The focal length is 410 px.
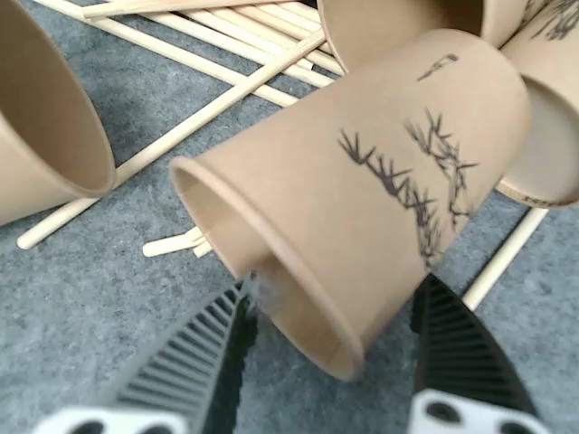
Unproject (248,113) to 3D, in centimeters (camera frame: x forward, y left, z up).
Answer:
(17.7, 1.7, 4.5)

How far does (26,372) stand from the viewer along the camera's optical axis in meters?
0.146

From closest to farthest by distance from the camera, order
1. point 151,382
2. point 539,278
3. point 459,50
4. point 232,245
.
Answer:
point 151,382, point 459,50, point 232,245, point 539,278

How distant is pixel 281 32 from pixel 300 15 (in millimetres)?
12

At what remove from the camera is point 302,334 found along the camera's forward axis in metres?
0.131

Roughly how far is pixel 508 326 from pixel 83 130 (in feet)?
0.587

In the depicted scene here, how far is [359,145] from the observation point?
0.094 metres

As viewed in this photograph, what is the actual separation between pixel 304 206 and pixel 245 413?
9.6 centimetres

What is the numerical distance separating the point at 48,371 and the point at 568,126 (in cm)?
19.0

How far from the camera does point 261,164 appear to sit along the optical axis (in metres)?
0.087

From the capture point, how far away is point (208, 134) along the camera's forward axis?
17.3 cm

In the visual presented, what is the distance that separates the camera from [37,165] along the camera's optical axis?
10.7cm

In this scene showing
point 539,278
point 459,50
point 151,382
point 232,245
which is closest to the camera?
point 151,382

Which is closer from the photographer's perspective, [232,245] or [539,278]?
[232,245]

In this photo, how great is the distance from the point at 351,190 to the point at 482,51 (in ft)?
0.215

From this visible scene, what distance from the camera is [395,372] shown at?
0.151 meters

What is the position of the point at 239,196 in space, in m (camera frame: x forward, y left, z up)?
(0.081, 0.010, 0.004)

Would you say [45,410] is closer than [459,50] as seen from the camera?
No

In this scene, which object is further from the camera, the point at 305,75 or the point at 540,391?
the point at 305,75

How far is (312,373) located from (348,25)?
0.147 m

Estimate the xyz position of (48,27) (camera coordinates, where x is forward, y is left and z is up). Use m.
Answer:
(0.183, 0.107, 0.085)

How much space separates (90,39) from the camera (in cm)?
18.2

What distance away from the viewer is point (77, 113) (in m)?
0.155
